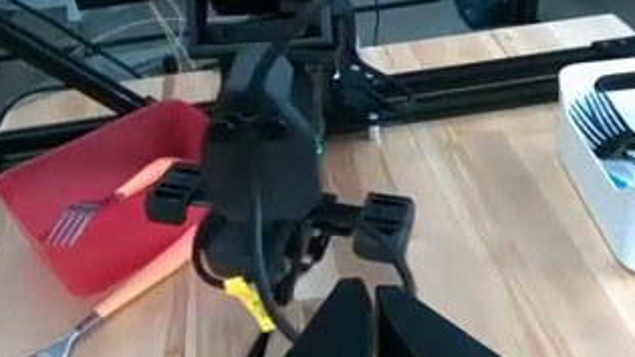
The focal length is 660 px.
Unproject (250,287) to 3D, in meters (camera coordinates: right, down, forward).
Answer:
(-0.037, 0.061, 0.362)

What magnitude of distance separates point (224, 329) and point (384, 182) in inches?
8.38

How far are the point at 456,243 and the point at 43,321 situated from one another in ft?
1.10

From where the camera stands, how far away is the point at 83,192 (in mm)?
582

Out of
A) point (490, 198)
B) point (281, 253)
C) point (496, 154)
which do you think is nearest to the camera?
point (281, 253)

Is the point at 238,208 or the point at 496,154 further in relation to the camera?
the point at 496,154

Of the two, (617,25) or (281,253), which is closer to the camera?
(281,253)

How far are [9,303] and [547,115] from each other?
0.54 m

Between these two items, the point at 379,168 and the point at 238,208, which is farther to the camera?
the point at 379,168

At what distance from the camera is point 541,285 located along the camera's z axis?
1.603 feet

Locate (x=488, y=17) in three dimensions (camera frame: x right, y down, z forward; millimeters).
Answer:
(737, -692, 2810)

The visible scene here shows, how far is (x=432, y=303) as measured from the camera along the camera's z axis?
48.4 centimetres

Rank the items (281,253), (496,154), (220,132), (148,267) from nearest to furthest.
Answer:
(220,132) → (281,253) → (148,267) → (496,154)

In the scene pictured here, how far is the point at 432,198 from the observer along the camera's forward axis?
58.5 cm

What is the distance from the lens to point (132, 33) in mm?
2935

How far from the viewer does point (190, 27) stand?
1.158 ft

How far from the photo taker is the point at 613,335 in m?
0.45

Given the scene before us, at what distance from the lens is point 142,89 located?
80.4 cm

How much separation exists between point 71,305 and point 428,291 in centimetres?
28.2

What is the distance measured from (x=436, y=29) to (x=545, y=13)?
20.24 inches

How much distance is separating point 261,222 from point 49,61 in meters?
0.36

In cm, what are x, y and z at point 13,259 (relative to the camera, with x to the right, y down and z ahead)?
(-26.6, 7.1, 56.9)

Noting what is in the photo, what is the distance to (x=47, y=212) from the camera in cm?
56.6
